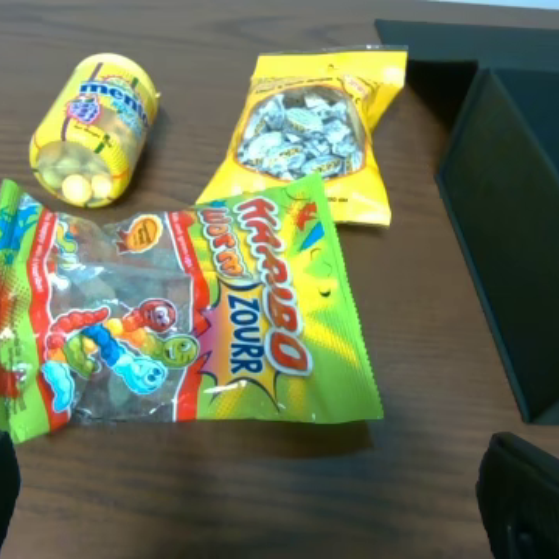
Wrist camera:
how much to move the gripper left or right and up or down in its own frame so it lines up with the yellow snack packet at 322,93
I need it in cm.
right by 5.1 / up by 3.6
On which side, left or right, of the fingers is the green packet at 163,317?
left
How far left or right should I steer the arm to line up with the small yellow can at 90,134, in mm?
left by 82
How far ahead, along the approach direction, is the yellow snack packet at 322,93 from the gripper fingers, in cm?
28.2
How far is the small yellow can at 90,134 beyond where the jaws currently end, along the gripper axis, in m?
0.204
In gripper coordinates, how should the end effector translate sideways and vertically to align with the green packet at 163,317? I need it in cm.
left by 3.7 / down by 4.5
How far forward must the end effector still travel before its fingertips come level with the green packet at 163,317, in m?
0.129
